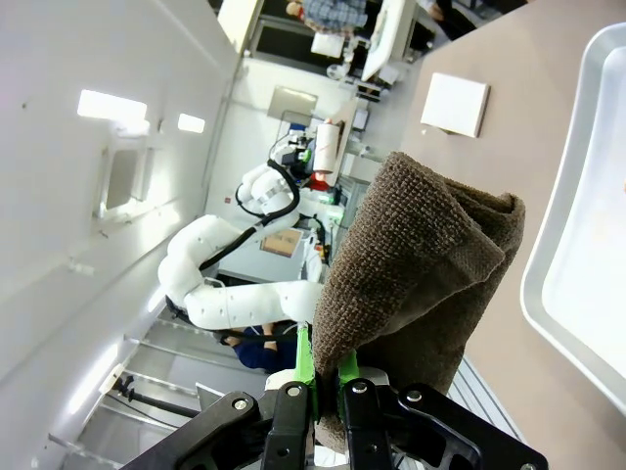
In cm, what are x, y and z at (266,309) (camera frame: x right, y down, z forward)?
(-11.5, 16.5, 86.8)

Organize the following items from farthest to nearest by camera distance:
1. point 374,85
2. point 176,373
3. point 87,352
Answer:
point 374,85
point 176,373
point 87,352

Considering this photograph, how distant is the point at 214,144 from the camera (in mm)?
5419

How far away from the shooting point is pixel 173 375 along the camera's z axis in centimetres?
356.2

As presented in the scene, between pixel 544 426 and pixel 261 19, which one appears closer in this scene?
pixel 544 426

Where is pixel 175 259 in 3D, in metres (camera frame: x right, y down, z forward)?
(-0.367, 0.046, 0.908)

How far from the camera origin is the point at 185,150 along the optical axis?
4.248 meters

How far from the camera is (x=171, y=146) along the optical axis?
377.2 centimetres

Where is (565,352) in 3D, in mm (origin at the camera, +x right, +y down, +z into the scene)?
(242, 104, 270)

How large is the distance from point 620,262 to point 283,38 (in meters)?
6.036

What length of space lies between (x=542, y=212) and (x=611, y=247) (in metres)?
0.132

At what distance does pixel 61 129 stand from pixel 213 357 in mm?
3127

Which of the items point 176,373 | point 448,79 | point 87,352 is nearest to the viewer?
point 448,79

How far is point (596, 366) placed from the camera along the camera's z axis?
23.6cm

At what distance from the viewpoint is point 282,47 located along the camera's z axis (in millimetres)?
5267

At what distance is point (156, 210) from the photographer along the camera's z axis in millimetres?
3809

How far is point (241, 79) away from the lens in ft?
17.945

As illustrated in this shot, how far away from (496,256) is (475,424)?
0.052 meters

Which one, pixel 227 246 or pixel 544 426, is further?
pixel 227 246

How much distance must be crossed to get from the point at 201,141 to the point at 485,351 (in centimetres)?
497.3

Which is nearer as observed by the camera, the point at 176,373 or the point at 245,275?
the point at 176,373

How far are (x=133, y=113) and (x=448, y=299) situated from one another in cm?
326.3

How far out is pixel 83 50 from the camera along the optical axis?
5.753 ft
